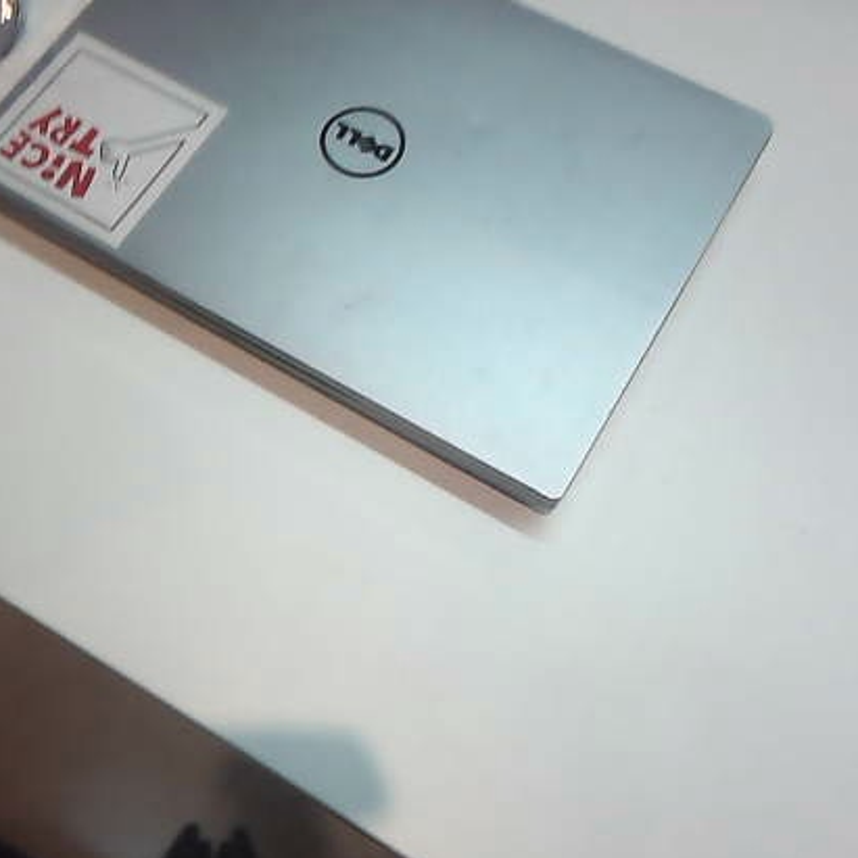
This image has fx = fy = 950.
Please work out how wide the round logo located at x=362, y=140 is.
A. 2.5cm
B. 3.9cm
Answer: B
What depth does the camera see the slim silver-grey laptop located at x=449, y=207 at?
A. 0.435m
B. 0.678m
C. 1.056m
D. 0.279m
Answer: A
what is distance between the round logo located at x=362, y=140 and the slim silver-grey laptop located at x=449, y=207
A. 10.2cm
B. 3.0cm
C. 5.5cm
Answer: C
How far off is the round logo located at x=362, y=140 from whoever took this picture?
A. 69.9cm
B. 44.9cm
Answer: B
